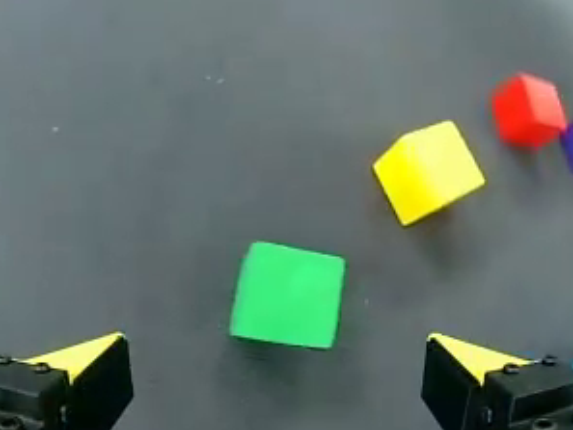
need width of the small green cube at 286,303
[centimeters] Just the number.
3.2
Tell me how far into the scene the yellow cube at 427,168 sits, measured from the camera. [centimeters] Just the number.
15.0
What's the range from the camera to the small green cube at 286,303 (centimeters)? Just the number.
12.1
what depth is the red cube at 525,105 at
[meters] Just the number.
0.187
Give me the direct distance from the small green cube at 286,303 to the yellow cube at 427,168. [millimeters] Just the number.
75
